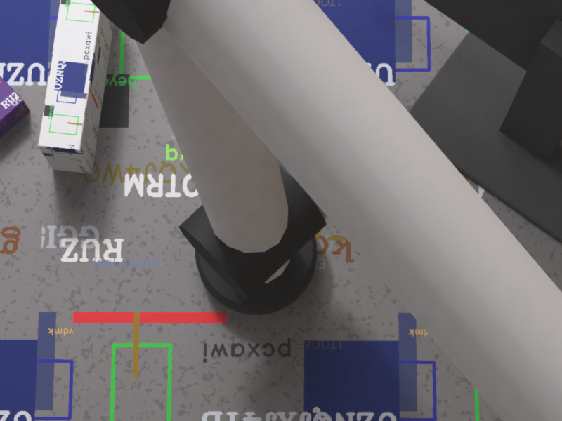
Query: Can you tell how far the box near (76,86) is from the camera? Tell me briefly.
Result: It's roughly 1.47 meters from the lens.
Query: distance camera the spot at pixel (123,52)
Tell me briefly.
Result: Estimated at 1.58 meters.
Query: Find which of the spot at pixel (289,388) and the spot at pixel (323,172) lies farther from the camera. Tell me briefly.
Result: the spot at pixel (289,388)
